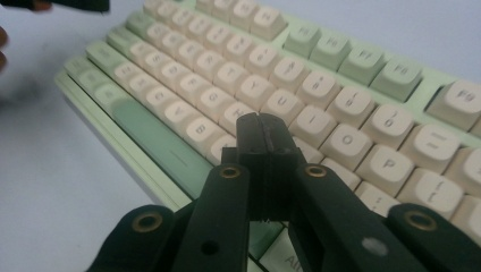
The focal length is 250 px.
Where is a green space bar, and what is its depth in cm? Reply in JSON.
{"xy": [186, 167], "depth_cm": 11.6}
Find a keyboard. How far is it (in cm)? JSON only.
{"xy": [204, 61], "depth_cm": 14.9}
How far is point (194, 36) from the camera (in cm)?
16.4
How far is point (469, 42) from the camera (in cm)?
16.4
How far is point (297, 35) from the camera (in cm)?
14.0
